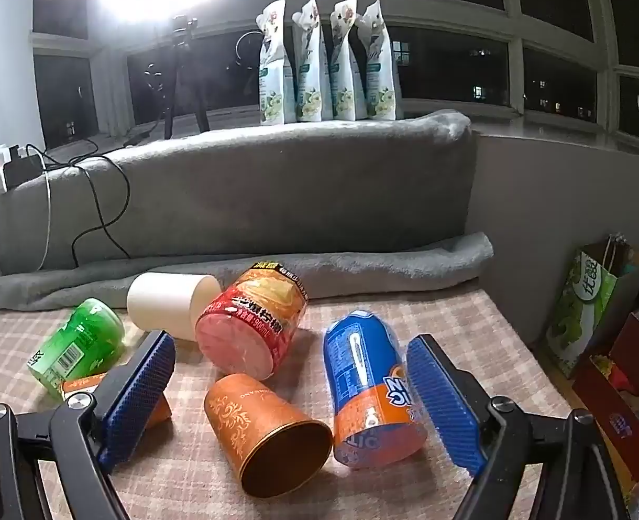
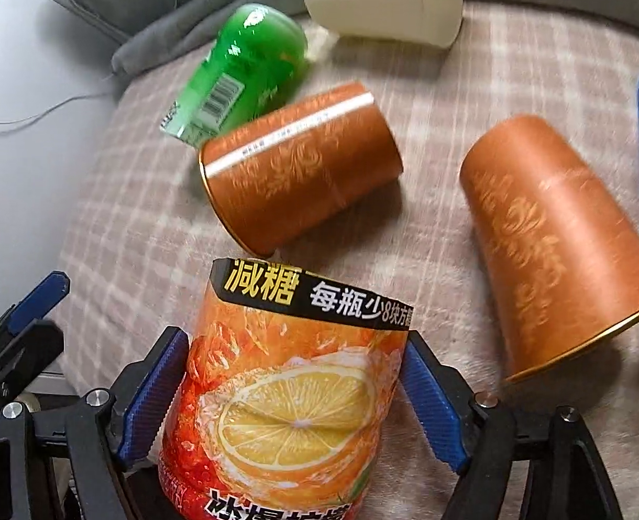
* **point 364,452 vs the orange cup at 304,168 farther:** The orange cup at 304,168.
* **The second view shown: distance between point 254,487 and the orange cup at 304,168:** 11.8cm.
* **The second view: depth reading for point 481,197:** 10.6cm.
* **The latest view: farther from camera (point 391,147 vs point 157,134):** Point 157,134.
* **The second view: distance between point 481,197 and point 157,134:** 31.7cm.
